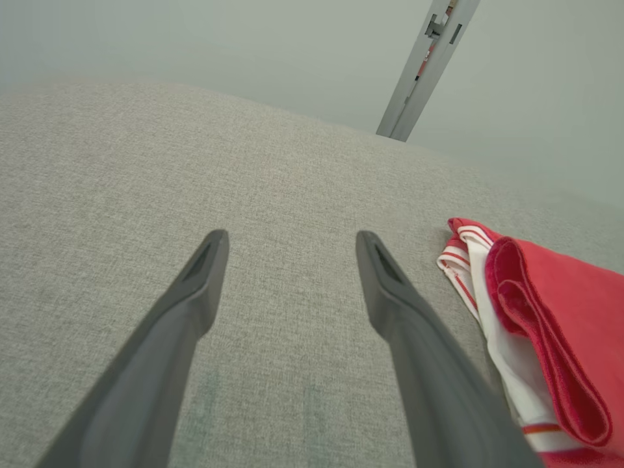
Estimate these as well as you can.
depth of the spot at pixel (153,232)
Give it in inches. about 7.5 in
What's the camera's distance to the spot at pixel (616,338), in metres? about 0.185 m
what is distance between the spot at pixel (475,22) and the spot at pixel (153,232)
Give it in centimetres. about 68.5 cm
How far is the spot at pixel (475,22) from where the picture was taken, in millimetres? about 584 mm
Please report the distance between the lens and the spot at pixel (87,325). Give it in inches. about 5.7 in
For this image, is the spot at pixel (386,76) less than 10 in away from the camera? no
